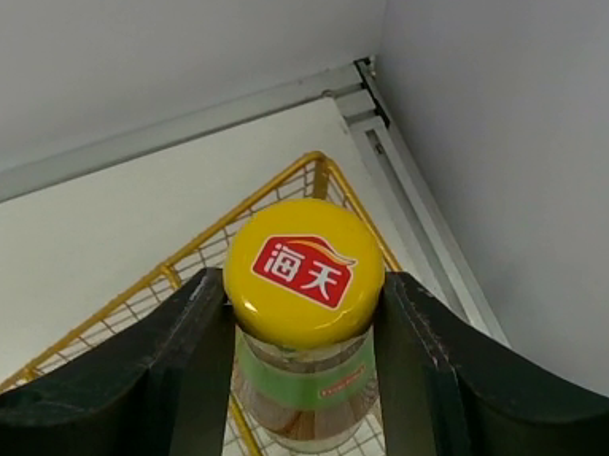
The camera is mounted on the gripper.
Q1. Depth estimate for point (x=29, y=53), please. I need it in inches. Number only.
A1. 16

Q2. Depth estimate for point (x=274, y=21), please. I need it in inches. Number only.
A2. 19

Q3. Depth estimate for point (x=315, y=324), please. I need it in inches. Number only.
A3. 5

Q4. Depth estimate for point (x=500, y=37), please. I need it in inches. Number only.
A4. 15

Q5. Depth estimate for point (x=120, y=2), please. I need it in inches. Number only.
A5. 16

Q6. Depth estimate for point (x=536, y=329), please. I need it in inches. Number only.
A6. 18

